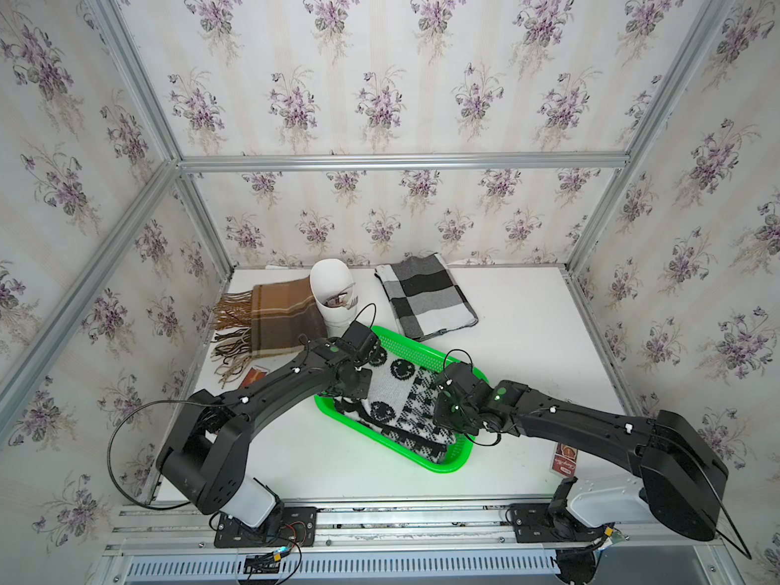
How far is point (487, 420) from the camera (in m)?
0.60
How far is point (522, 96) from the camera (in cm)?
87.8
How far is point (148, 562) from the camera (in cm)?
71.1
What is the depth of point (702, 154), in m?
0.79
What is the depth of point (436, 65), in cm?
82.6
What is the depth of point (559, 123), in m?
0.93
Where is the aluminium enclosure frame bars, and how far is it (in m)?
(185, 164), 0.955 m
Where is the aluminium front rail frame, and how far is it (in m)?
(465, 539), 0.737 m
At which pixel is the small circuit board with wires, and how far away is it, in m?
(263, 562), 0.723 m
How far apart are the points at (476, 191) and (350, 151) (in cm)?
38.3
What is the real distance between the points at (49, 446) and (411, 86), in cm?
101.4
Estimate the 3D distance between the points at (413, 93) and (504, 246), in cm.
58.0
